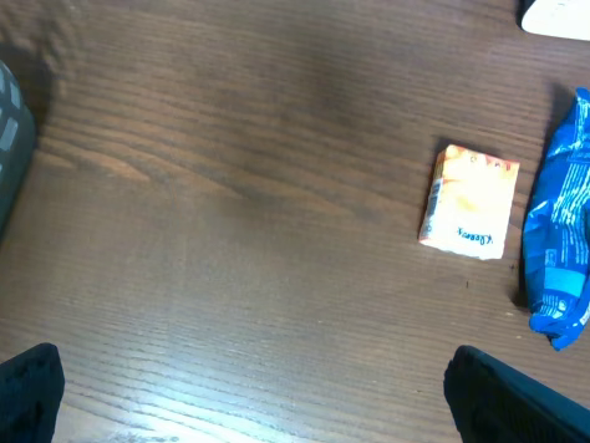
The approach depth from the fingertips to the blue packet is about 21.0 cm.
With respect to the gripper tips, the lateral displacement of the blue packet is 24.5 cm to the right.
